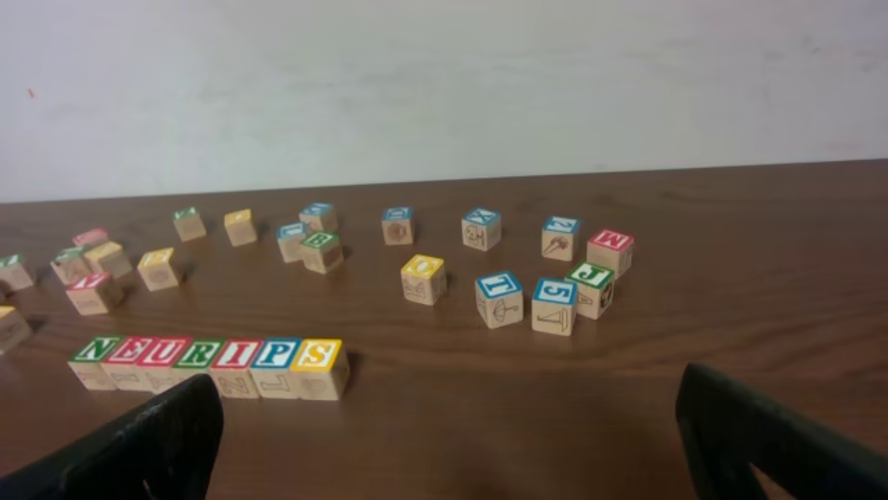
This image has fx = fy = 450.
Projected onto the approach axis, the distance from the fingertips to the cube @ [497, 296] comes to 22.9 cm.
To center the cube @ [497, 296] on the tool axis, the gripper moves 4.3 cm to the right and 10.7 cm down.
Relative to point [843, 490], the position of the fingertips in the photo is higher.
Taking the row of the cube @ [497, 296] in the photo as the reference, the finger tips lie below it.
